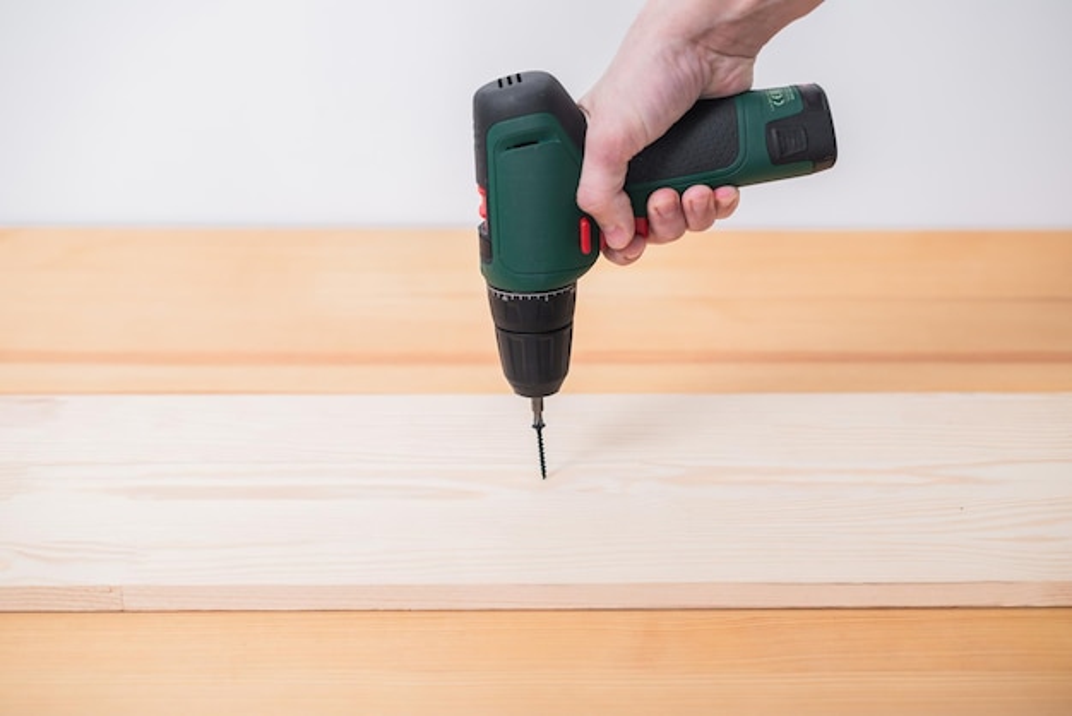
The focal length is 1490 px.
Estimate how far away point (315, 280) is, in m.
1.045
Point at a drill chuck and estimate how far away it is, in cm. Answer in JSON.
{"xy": [535, 338], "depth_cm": 76.2}
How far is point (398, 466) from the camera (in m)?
0.803
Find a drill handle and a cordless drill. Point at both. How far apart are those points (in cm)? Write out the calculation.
Drill handle: at (738, 143), depth ≈ 76.6 cm
Cordless drill: at (565, 233), depth ≈ 75.1 cm
Difference in the image plane ≈ 10.1 cm
Depth difference = 76.6 - 75.1 = 1.5 cm
Total distance = √(difference in the image plane² + depth difference²) = √(10.1² + 1.5²) = 10.2 cm
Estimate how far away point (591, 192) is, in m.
0.747
